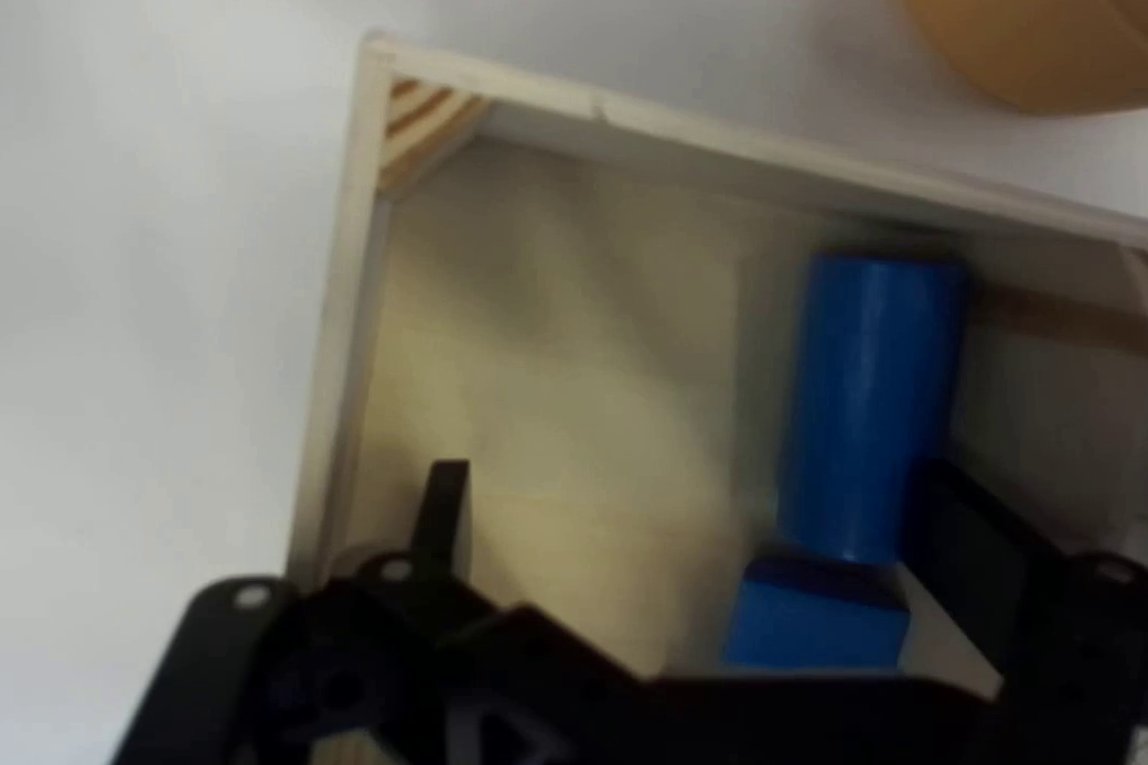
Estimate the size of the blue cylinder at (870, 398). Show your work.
Physical size: about 5.9 cm
Opposite edges: (846, 560), (892, 260)
Size in pixels = sqrt((892 - 846)^2 + (560 - 260)^2) = 304 px
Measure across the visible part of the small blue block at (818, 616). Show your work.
Physical size: about 3.4 cm
Opposite edges: (735, 608), (907, 625)
Size in pixels = sqrt((907 - 735)^2 + (625 - 608)^2) = 173 px
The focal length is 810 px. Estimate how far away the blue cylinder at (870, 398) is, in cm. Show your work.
Depth = focal length * physical size / size in pixels = 810 * 5.9 / 304 = 15.7 cm
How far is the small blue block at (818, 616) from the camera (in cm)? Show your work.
Depth = focal length * physical size / size in pixels = 810 * 3.4 / 173 = 15.9 cm
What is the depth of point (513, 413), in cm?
17.6
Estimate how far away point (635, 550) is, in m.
0.187
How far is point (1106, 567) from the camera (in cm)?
11.5
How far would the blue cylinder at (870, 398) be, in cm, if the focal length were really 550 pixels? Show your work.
Depth = focal length * physical size / size in pixels = 550 * 5.9 / 304 = 10.7 cm
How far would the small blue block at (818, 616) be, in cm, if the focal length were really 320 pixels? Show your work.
Depth = focal length * physical size / size in pixels = 320 * 3.4 / 173 = 6.3 cm
